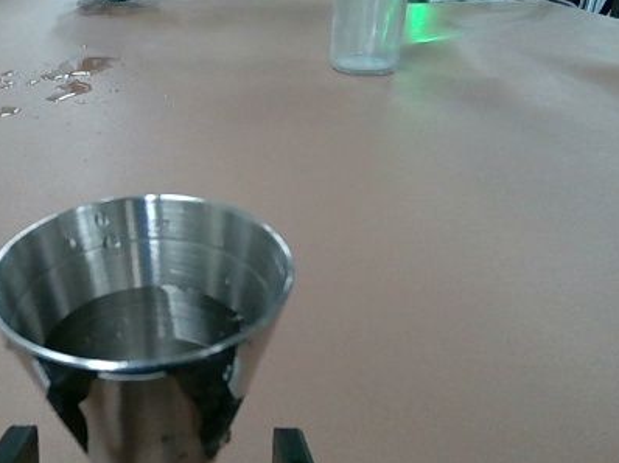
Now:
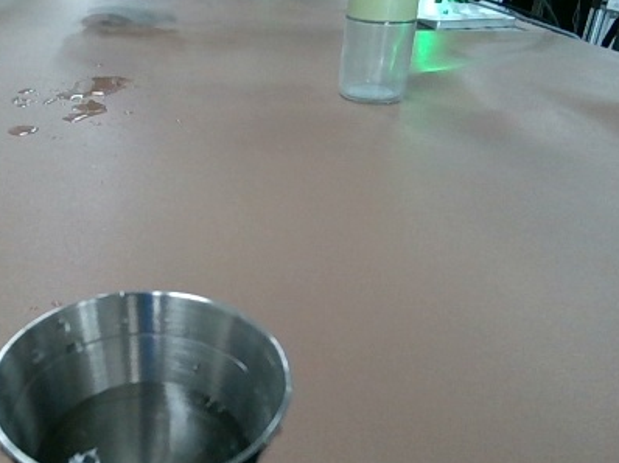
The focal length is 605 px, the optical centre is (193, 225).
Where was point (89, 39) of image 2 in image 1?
[74, 22]
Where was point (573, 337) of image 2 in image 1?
[580, 302]
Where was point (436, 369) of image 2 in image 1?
[437, 338]
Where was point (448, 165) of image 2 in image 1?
[445, 133]
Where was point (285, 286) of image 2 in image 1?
hidden
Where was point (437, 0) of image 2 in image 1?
out of view
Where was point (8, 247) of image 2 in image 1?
out of view
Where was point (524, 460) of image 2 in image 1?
[534, 431]
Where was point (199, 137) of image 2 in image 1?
[187, 113]
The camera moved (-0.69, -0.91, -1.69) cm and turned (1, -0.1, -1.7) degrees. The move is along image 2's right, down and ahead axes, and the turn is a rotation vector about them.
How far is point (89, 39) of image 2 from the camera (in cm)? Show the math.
Same point in image 1: (74, 22)
Lens distortion: small
With the camera's turn undone = (74, 22) rotated by (-1, 0.1, 1.7) degrees = (82, 30)
Parallax in y = 30 − 39 = -9 px, too small to triangulate
Estimated depth ≈ 95.0 cm
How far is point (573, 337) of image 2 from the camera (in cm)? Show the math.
Same point in image 1: (580, 302)
Lens distortion: small
With the camera's turn undone = (580, 302) rotated by (-1, 0.1, 1.7) degrees = (580, 324)
Parallax in y = 324 − 337 = -13 px
Pixels from centre = 324 − 225 = 99 px
Depth = (focal length × move down − pixels from centre × move ahead) / parallax = (605 × (-0.91) − 99 × (-1.69)) / (-13) = (-550.55 − (-167.31)) / (-13) = -383.24 / (-13) = 29.5 cm
